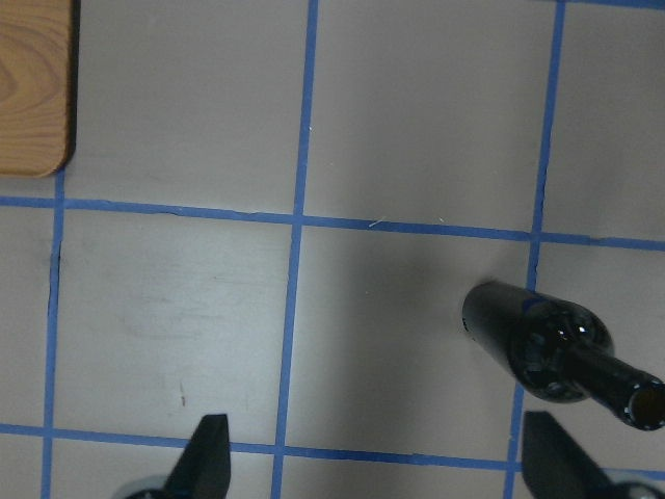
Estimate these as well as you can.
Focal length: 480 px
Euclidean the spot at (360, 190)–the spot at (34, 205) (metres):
0.33
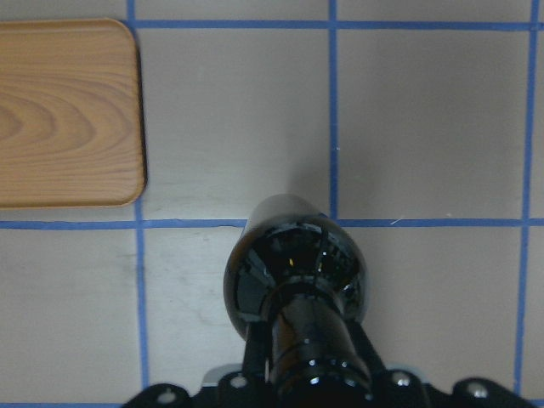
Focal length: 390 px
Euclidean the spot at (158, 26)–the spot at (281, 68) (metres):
0.16
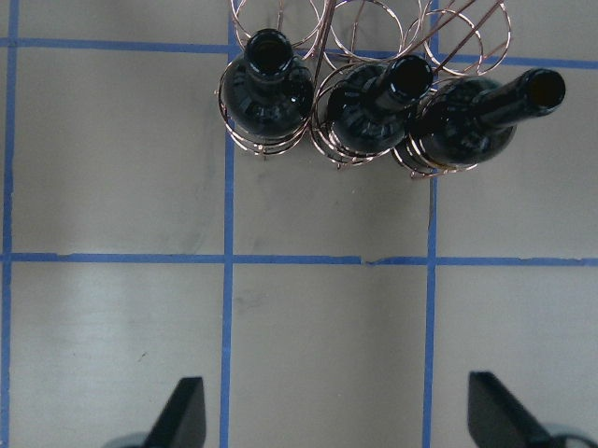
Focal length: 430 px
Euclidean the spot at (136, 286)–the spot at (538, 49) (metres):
0.55
